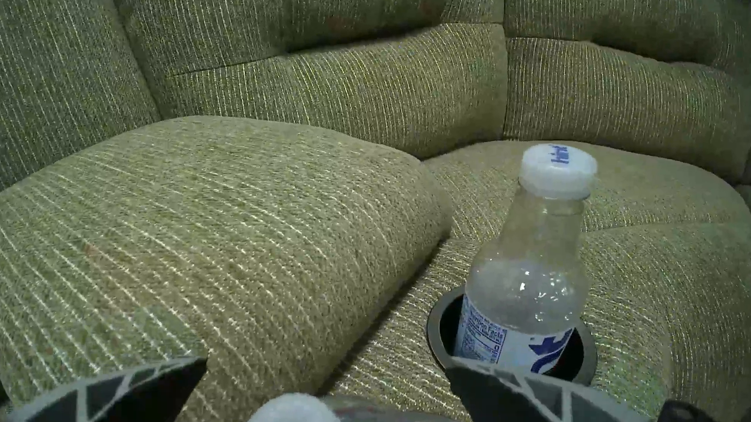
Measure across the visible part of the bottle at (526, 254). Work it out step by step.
Actual span: about 5.2 cm
Endpoints: (483, 245), (582, 266)
Span in the image = sqrt((582 - 483)^2 + (266 - 245)^2) = 101 px
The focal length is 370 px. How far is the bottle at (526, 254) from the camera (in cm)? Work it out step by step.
Distance from the camera = focal length * actual span / span in the image = 370 * 5.2 / 101 = 19.0 cm
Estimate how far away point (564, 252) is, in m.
0.18
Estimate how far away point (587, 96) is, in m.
0.65
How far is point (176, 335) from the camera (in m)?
0.15
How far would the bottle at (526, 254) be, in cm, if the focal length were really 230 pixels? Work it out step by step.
Distance from the camera = focal length * actual span / span in the image = 230 * 5.2 / 101 = 11.8 cm
